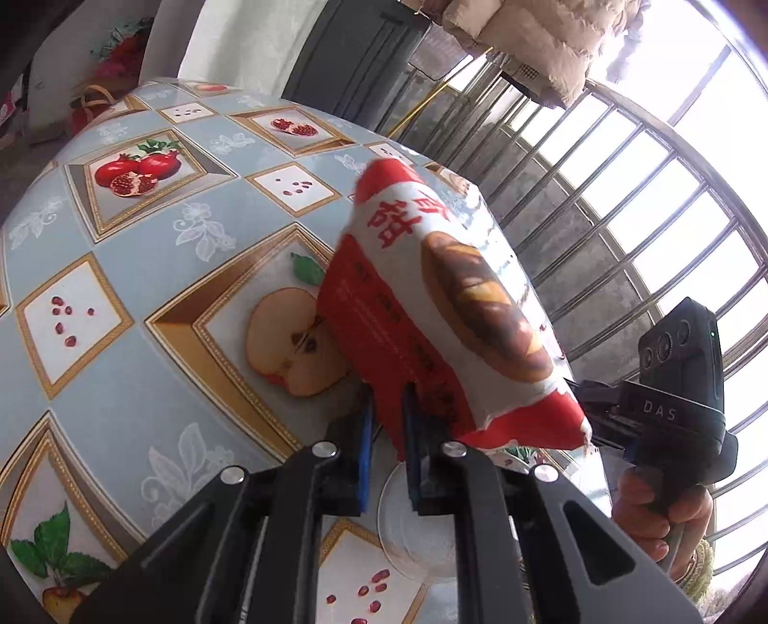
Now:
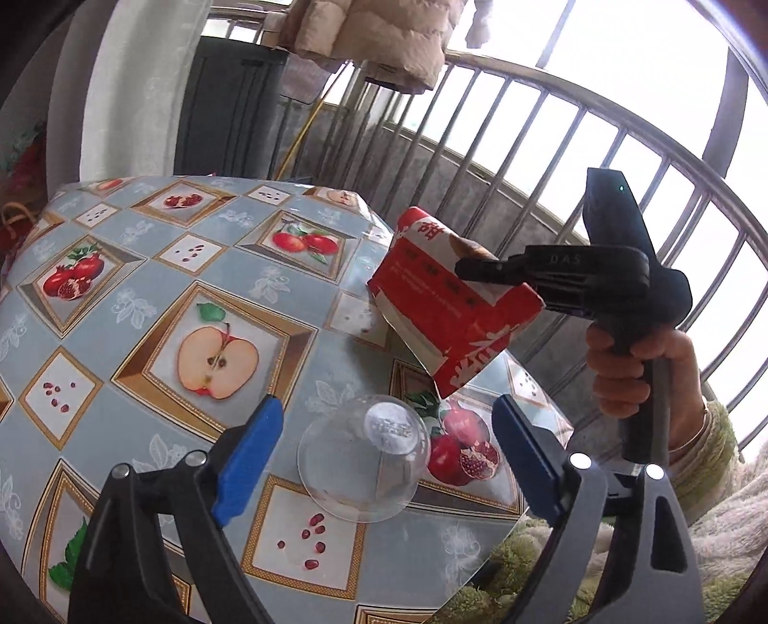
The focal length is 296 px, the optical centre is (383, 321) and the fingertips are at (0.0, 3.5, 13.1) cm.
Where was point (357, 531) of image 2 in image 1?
[418, 595]
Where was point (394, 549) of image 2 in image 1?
[443, 621]
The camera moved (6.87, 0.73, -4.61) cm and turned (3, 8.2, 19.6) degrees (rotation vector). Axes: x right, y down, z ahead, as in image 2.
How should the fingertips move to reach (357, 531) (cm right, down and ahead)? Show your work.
In image 1: (418, 595)
Lens distortion: too large to triangulate
Depth ~ 15.0 cm
Right of the camera ~ -1.6 cm
Down from the camera ~ 13.1 cm
From the fingertips = (right, down, depth) - fingertips = (-1.6, 13.1, 15.0) - (0.0, 3.5, 13.1) = (-1.6, 9.6, 1.9) cm
Is that point where the fingertips would close? no
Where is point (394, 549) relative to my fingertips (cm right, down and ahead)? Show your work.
In image 1: (443, 621)
Lens distortion: too large to triangulate
Depth ~ 14.7 cm
Right of the camera ~ 0.7 cm
Down from the camera ~ 14.5 cm
From the fingertips = (right, down, depth) - fingertips = (0.7, 14.5, 14.7) - (0.0, 3.5, 13.1) = (0.7, 11.0, 1.6) cm
Is that point where the fingertips would close? no
